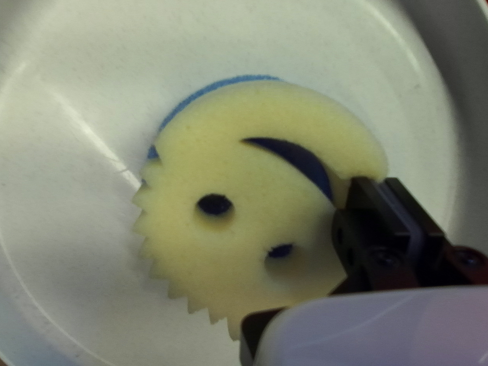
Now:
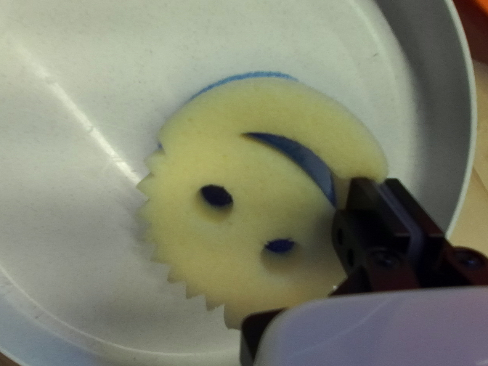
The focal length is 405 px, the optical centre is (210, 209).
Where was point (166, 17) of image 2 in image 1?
[207, 54]
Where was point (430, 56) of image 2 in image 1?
[475, 90]
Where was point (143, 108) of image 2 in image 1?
hidden
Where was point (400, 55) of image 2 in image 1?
[443, 88]
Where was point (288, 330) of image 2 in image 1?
on the gripper
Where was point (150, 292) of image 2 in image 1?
[184, 326]
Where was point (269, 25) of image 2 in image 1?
[311, 61]
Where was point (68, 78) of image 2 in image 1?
[106, 116]
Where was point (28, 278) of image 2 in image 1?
[62, 315]
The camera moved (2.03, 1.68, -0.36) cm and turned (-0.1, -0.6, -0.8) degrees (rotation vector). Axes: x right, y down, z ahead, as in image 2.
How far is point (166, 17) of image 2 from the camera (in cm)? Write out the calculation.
Same point in image 1: (207, 54)
Lens distortion: small
Corrected for the turn = (207, 54) rotated by (0.1, 0.6, 0.8) degrees = (213, 53)
Parallax in x = 213 - 166 = 47 px
Pixels from centre = 213 - 210 = 3 px
Depth = (focal length × move right - pixels from centre × move ahead) / parallax = (405 × 2.03 - 3 × (-0.36)) / 47 = (822.15 - (-1.08)) / 47 = 823.23 / 47 = 17.5 cm
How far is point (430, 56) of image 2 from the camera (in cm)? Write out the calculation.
Same point in image 1: (475, 90)
Lens distortion: small
Corrected for the turn = (475, 90) rotated by (0.1, 0.6, 0.8) degrees = (483, 92)
Parallax in x = 483 - 430 = 53 px
Pixels from centre = 483 - 210 = 273 px
Depth = (focal length × move right - pixels from centre × move ahead) / parallax = (405 × 2.03 - 273 × (-0.36)) / 53 = (822.15 - (-98.28)) / 53 = 920.43 / 53 = 17.4 cm
